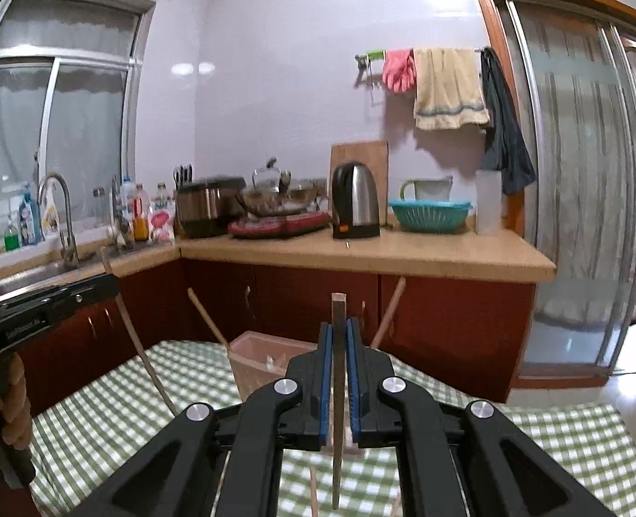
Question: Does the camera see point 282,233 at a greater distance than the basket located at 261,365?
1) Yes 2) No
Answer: 1) Yes

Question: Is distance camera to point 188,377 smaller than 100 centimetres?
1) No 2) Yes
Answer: 2) Yes

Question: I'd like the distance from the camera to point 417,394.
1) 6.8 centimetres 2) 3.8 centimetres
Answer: 1) 6.8 centimetres

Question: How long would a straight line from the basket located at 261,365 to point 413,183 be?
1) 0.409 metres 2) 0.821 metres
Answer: 2) 0.821 metres

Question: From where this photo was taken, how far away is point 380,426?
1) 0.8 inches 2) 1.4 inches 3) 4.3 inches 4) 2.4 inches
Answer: 4) 2.4 inches

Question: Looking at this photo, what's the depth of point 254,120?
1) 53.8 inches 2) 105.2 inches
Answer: 1) 53.8 inches

